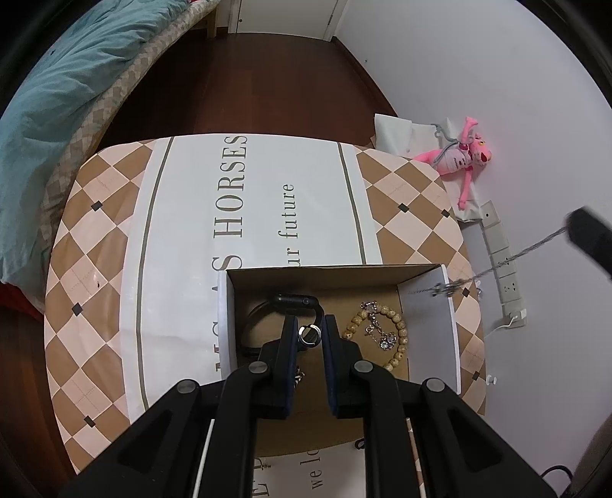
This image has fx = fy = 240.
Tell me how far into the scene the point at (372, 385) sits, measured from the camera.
That's 6.9 cm.
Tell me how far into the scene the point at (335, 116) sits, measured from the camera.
That's 99.4 cm.
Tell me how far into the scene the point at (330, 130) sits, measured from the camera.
That's 94.6 cm.
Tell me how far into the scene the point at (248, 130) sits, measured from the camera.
That's 83.4 cm.
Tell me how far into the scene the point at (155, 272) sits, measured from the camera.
That's 18.5 cm.
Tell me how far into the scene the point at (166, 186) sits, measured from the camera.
That's 21.3 cm.
